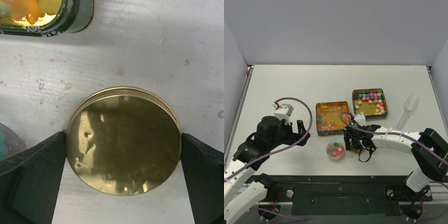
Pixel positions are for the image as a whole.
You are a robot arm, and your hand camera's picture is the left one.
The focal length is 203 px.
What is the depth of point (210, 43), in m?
0.127
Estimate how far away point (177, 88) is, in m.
0.137
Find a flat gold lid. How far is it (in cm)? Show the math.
Position in the image: (123, 154)
Endpoints: (66, 141), (181, 141)
Apparent size = 181 - 66 = 115 px
Actual size: about 7.9 cm
Depth = focal length * actual size / apparent size = 203 * 7.9 / 115 = 13.9 cm
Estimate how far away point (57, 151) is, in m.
0.125
